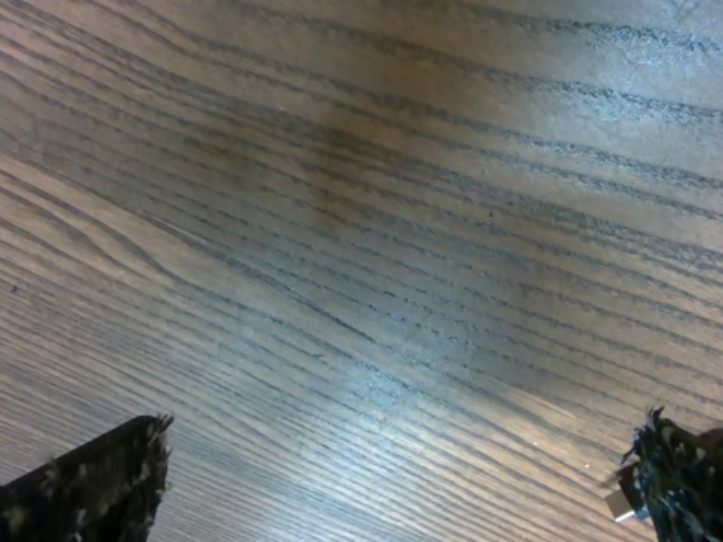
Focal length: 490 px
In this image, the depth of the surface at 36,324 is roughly 16.4 cm.
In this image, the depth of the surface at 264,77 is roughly 12.1 cm.
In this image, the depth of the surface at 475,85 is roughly 11.2 cm.
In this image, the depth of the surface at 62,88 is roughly 13.1 cm.
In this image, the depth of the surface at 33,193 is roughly 14.5 cm.
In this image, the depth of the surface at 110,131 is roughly 13.3 cm.
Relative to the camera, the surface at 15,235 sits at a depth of 15.2 cm.
